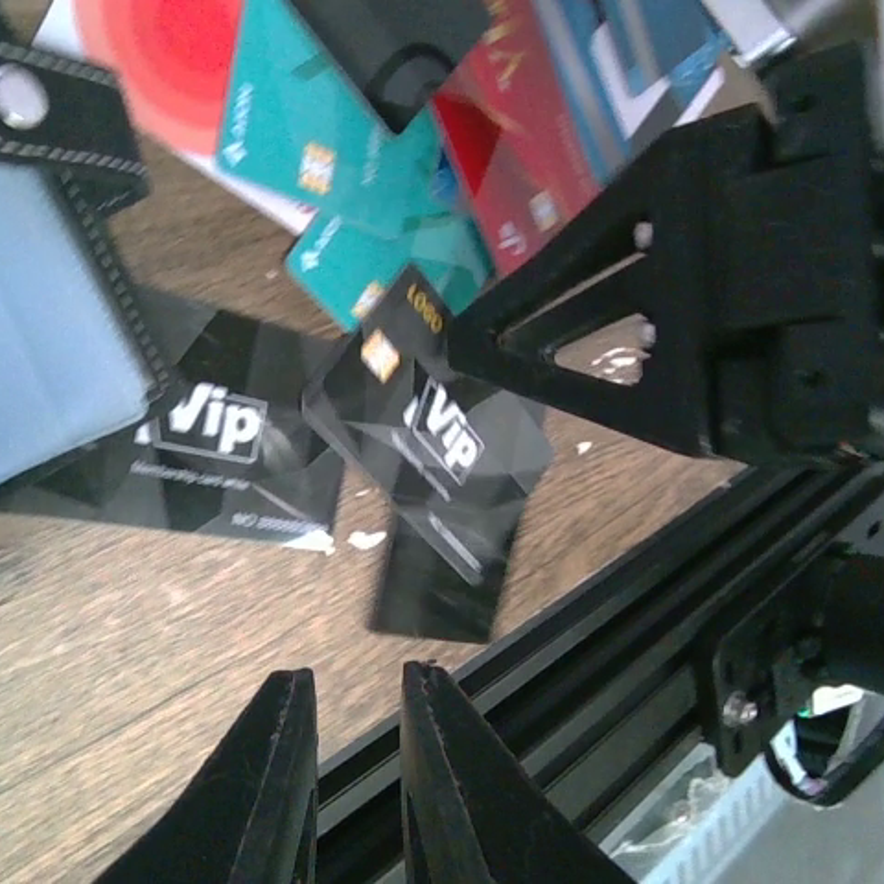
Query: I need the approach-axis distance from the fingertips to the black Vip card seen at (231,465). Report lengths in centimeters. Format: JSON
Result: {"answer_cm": 8.6}
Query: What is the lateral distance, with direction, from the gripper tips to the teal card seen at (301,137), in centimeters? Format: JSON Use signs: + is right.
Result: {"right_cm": -1.4}
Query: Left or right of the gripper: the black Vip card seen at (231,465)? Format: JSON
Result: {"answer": "left"}
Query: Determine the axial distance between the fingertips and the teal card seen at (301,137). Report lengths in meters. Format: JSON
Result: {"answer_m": 0.122}
